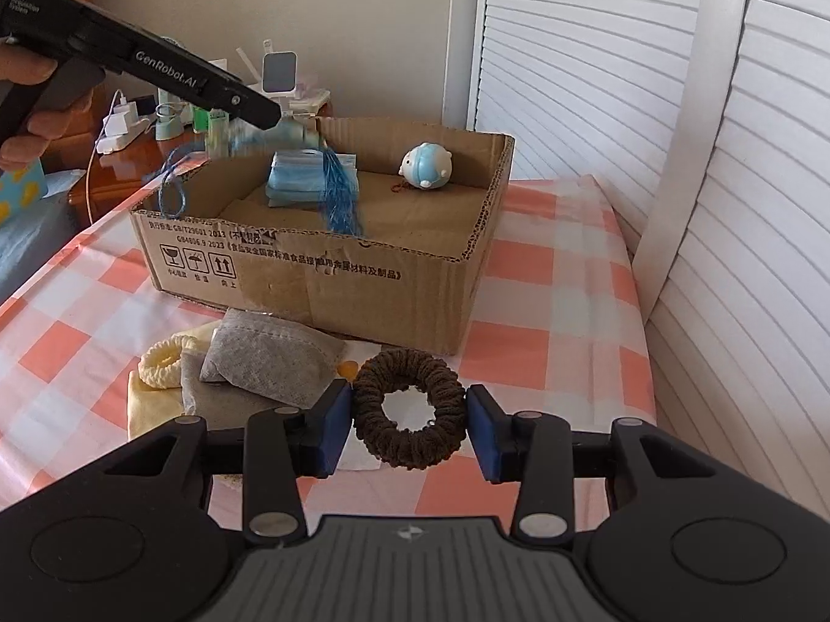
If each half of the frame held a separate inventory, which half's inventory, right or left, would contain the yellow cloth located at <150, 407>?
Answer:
left
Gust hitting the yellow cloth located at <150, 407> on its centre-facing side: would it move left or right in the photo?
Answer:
left
